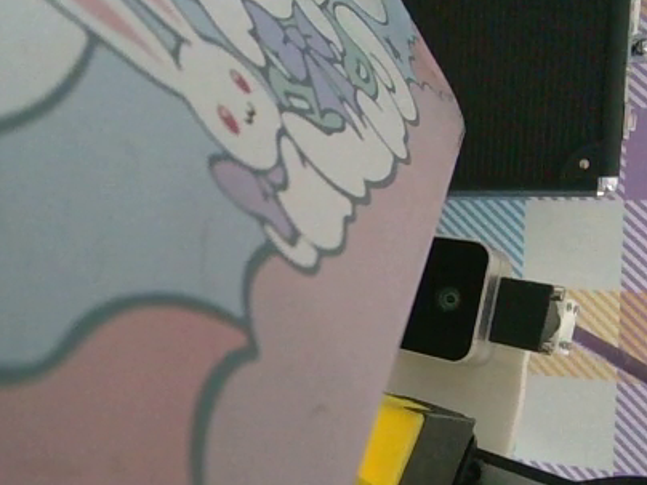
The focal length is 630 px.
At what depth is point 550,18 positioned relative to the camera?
46.4cm

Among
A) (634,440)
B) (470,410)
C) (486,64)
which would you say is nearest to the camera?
(470,410)

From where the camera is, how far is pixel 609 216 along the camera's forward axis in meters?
0.649

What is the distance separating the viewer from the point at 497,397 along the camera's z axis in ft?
0.725

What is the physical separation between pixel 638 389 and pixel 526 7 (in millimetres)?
386

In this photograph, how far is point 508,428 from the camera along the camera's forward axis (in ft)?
0.717

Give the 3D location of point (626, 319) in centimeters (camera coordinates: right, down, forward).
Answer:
(28.9, 7.5, 64.3)

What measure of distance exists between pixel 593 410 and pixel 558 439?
0.044 metres

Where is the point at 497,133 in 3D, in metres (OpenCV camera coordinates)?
(0.125, -0.079, 0.484)

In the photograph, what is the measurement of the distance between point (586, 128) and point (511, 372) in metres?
0.297

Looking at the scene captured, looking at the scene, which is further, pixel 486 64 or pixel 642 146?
pixel 642 146

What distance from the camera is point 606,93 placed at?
462mm

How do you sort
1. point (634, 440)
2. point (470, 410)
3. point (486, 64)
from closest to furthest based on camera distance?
point (470, 410), point (486, 64), point (634, 440)

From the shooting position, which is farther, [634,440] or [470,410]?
[634,440]

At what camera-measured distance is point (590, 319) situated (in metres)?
0.650

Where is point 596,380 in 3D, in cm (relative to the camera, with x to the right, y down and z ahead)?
(26.5, 13.6, 64.8)

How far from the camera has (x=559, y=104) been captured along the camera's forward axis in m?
0.469

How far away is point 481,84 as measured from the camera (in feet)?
1.582

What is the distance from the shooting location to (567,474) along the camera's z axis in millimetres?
651

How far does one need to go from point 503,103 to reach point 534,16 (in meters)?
0.061

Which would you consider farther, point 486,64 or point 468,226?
point 468,226

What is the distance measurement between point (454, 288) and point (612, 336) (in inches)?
19.26
